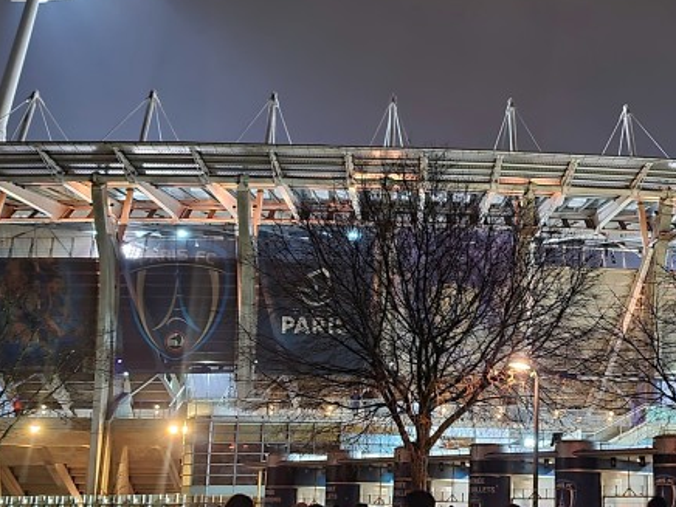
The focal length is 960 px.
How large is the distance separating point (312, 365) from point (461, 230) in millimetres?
4391

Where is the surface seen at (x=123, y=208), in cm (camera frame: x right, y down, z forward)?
(-1154, -239, 5414)

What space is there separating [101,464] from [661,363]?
32.0 metres

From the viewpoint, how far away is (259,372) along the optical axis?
131 ft

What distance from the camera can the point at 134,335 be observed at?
52428mm

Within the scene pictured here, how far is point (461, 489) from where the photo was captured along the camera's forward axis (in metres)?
32.1

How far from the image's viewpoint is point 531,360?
2277 centimetres

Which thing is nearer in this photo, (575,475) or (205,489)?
(575,475)

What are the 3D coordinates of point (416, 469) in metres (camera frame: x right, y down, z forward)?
(1.46, 4.01, 17.71)

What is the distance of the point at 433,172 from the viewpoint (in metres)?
22.0

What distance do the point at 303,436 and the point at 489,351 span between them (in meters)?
29.3

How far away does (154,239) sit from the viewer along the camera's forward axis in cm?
5550

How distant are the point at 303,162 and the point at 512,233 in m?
26.4

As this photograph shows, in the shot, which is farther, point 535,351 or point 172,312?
point 172,312

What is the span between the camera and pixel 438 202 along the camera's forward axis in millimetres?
20212

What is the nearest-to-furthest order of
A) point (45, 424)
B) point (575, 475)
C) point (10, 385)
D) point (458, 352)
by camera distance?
1. point (458, 352)
2. point (575, 475)
3. point (10, 385)
4. point (45, 424)

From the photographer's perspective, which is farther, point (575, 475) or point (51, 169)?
point (51, 169)

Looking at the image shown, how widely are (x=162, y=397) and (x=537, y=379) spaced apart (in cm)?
3184

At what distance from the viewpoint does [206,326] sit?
51.8 metres

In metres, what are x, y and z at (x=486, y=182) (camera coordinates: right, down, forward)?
(7.32, -3.50, 47.13)

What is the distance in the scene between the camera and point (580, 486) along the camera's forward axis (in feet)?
82.9

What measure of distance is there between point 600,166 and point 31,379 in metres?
28.8

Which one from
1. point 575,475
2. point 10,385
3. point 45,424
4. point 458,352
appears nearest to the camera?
point 458,352
